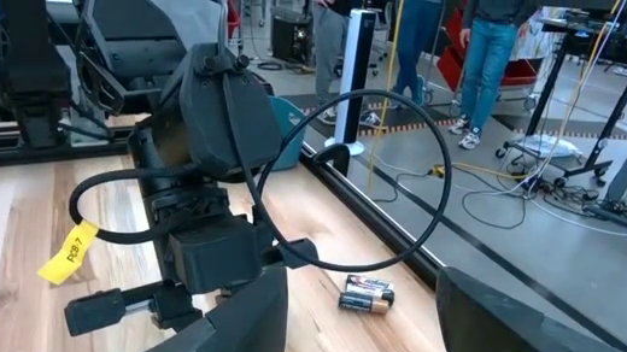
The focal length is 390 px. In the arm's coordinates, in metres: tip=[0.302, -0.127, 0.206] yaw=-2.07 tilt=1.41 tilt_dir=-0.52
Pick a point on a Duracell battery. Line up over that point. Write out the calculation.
Duracell battery: pixel (355, 301)
Spot straight below the gripper: below the picture
Gap right in the picture ~ 0.039 m
Gap up in the picture ~ 0.209 m
Picture right, in the arm's axes = (cos(yaw), sin(yaw)) = (cos(-2.07), sin(-2.07)) = (-0.479, -0.878)
Picture up, in the arm's axes = (-sin(yaw), cos(yaw)) = (0.878, -0.479)
Move = gap right * picture right + gap up * picture up = 0.039 * (-0.479, -0.878) + 0.209 * (0.878, -0.479) = (0.165, -0.134) m
Goal = tip + move = (0.302, -0.127) + (0.165, -0.134) = (0.467, -0.261) m
Distance to move = sqrt(0.165**2 + (-0.134)**2) = 0.213 m
Lined up before moving (within 0.02 m)? 0.213 >= 0.02, so no
